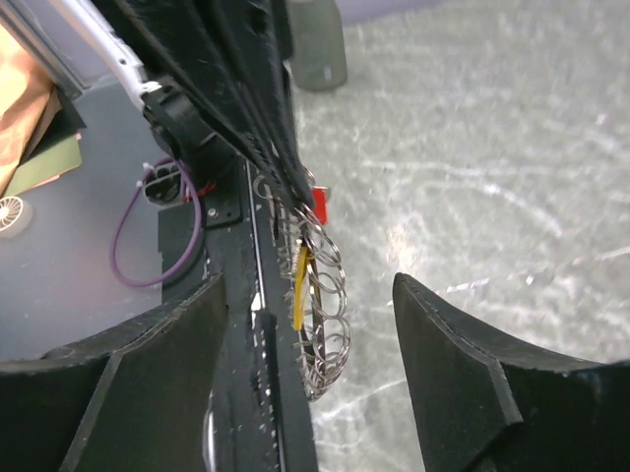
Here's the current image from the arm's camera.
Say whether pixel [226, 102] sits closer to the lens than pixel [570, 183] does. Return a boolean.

true

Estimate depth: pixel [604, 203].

44.2 cm

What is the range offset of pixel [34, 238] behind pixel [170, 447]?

44.5 cm

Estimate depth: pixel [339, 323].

41.9 cm

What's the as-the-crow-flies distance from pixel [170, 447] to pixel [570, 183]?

51.0 cm

